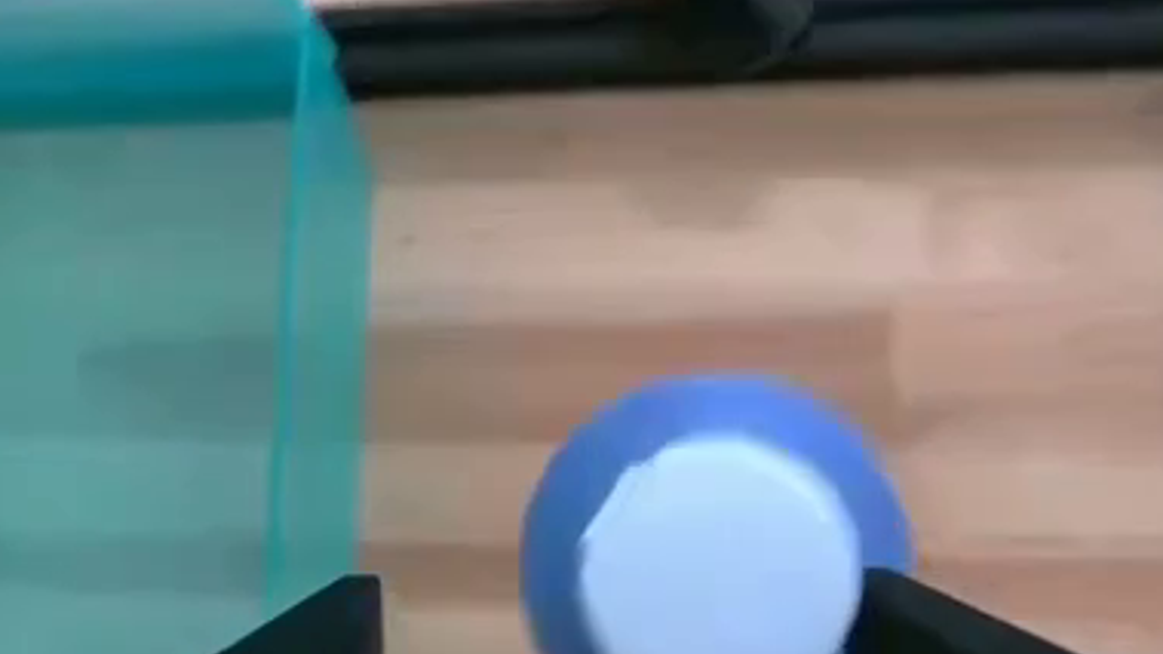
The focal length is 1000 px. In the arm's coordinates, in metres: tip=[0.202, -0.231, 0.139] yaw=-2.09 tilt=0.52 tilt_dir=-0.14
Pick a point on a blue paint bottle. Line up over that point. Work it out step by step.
Blue paint bottle: at (719, 575)
Spot straight below the gripper: (633, 602)
Offset right in the picture ≈ 0.010 m
Offset up in the picture ≈ 0.003 m
Picture right, in the arm's axes = (cos(yaw), sin(yaw)) = (cos(-2.09), sin(-2.09)) = (-0.496, -0.868)
Picture up, in the arm's axes = (-sin(yaw), cos(yaw)) = (0.868, -0.496)
Move = offset right × picture right + offset up × picture up = 0.010 × (-0.496, -0.868) + 0.003 × (0.868, -0.496) = (-0.002, -0.010) m
Target = tip + move = (0.202, -0.231) + (-0.002, -0.010) = (0.200, -0.241) m
Distance to move = √((-0.002)² + (-0.010)²) = 0.010 m
Lined up already (within 0.02 m)? 0.010 < 0.02, so yes
